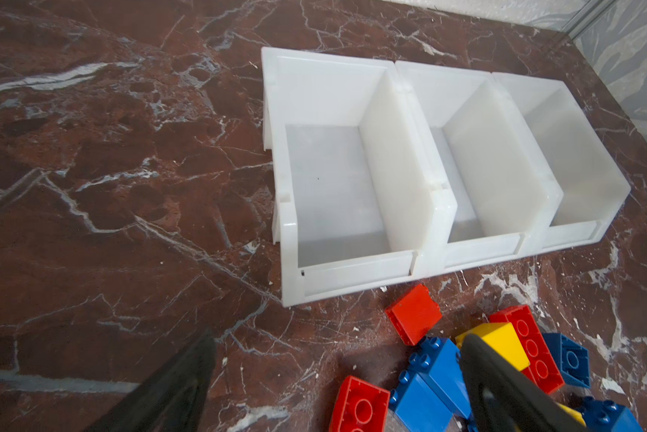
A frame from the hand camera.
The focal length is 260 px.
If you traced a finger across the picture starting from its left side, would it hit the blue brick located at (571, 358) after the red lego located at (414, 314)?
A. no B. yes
B
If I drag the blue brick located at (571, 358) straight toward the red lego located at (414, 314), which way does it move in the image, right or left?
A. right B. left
B
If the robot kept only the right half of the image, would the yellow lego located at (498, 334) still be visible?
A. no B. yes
B
